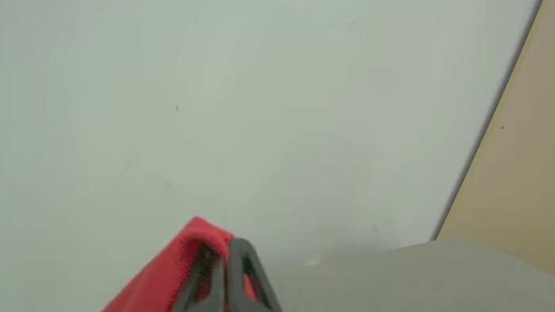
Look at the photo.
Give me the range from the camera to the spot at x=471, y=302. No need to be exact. roughly 0.80 metres
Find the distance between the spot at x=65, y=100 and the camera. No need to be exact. roughly 0.59 metres
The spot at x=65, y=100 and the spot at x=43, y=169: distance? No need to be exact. roughly 0.12 metres
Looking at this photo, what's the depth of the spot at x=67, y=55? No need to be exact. roughly 0.58 metres
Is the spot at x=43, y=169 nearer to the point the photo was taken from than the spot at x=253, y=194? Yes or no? yes
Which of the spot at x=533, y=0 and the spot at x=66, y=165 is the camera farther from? the spot at x=533, y=0
